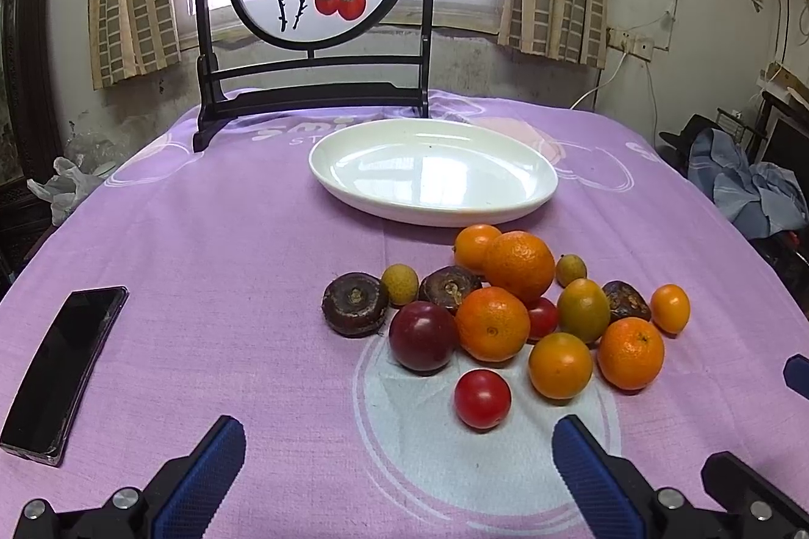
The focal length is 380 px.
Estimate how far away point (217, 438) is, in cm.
9.2
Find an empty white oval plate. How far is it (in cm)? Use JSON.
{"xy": [434, 216], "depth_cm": 28.2}
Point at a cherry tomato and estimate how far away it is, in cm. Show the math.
Location: (481, 399)
Edge pixels: (482, 369), (482, 431)
Apparent span = 431 − 369 = 62 px
True span ≈ 3.2 cm
Distance from the camera = focal length × true span / apparent span = 380 × 3.2 / 62 = 19.6 cm
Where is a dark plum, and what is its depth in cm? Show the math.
Location: (423, 335)
Edge pixels: (405, 368), (440, 307)
Apparent span = √((440 − 405)² + (368 − 307)²) = 70 px
True span ≈ 3.9 cm
Distance from the camera = focal length × true span / apparent span = 380 × 3.9 / 70 = 21.2 cm
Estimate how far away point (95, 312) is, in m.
0.230
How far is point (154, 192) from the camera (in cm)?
36.2
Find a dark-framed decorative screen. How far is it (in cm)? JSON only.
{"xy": [312, 91], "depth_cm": 50.2}
